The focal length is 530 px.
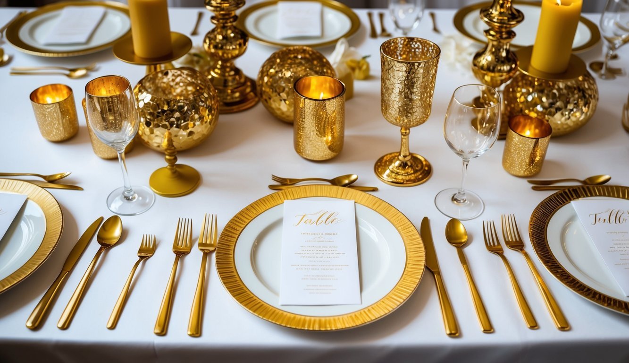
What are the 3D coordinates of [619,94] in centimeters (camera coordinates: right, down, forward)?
(71, -20, 123)

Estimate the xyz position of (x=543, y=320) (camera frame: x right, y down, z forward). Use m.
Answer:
(0.31, 0.19, 0.72)

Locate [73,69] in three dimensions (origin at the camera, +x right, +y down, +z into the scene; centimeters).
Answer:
(-60, -28, 131)

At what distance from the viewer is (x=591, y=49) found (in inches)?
55.1

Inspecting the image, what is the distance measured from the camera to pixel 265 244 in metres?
0.83

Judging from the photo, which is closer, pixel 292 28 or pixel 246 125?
pixel 246 125

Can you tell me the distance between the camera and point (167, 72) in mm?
1027

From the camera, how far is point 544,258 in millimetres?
787

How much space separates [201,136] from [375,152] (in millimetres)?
344

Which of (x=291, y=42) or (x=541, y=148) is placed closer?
(x=541, y=148)

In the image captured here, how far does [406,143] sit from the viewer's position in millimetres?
986

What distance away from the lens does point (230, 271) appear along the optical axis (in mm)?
766

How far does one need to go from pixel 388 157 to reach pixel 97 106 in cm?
53

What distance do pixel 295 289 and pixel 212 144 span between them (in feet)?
1.46

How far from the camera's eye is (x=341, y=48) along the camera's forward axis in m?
1.22

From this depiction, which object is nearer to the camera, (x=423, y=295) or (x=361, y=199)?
(x=423, y=295)

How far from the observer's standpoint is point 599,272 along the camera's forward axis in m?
0.77

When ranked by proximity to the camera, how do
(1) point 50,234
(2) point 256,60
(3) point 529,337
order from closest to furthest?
1. (3) point 529,337
2. (1) point 50,234
3. (2) point 256,60

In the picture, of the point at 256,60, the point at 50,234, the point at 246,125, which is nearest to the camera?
the point at 50,234

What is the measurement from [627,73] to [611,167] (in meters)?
0.43

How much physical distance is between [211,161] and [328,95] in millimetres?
264

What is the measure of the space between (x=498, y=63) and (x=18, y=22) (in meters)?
1.24

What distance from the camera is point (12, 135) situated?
1.09 meters
